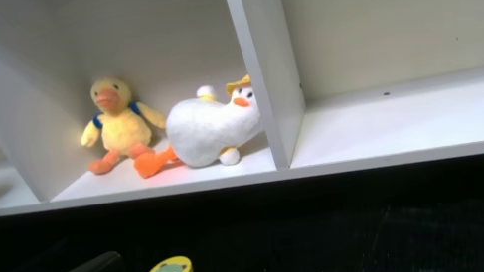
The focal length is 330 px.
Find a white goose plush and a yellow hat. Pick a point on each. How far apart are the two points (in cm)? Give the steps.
White goose plush: pixel (211, 127), depth ~ 34.3 cm
Yellow hat: pixel (229, 87), depth ~ 35.9 cm
Difference across the image ~ 4.8 cm
Depth difference = 35.9 - 34.3 = 1.6 cm
Distance = sqrt(difference across the image**2 + depth difference**2) = sqrt(4.8**2 + 1.6**2) = 5.1 cm
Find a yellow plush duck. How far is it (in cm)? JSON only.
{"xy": [120, 123], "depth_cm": 45.0}
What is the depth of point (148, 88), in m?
0.483
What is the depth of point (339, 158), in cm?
31.2
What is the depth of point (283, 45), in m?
0.387
